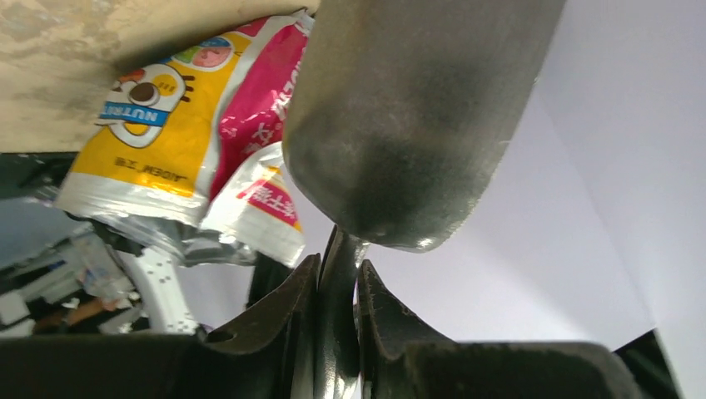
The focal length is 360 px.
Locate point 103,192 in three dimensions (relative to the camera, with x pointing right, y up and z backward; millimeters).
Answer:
(-221, 9, -307)

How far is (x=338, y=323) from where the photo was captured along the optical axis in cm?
10.9

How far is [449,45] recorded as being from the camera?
0.268 feet

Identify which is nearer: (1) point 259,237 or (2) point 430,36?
(2) point 430,36

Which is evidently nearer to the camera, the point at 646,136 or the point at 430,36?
the point at 430,36

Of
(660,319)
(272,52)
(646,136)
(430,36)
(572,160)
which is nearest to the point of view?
(430,36)

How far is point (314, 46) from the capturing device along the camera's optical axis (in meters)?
0.096

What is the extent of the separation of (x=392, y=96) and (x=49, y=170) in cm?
56.4

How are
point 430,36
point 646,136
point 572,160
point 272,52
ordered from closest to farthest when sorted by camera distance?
point 430,36
point 272,52
point 646,136
point 572,160

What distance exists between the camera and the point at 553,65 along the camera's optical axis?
2.259 ft

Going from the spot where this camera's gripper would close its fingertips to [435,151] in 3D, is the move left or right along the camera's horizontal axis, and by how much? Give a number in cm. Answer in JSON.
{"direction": "right", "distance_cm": 2.7}

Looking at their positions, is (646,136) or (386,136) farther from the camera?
(646,136)

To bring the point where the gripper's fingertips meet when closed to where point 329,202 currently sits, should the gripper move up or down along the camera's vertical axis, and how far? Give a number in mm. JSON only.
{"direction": "up", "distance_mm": 24}

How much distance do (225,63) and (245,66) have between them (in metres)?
0.019

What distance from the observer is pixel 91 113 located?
41.4 cm

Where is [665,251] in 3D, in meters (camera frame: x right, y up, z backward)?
(0.667, -0.106, -0.768)

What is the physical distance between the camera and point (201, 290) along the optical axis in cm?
91.1

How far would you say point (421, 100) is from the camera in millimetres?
85

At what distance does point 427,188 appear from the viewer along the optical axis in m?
0.091

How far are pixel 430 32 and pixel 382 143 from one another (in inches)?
1.09

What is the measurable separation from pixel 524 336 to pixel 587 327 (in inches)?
5.98

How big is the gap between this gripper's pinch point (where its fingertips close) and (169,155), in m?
0.255

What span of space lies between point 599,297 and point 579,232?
0.171 meters

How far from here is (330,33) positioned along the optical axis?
0.092 meters

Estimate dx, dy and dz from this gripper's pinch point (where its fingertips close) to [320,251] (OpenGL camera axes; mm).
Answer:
(-87, -96, -735)

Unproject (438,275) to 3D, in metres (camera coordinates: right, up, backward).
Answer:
(0.194, -0.178, -0.872)

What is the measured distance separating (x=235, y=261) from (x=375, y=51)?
14.72 inches
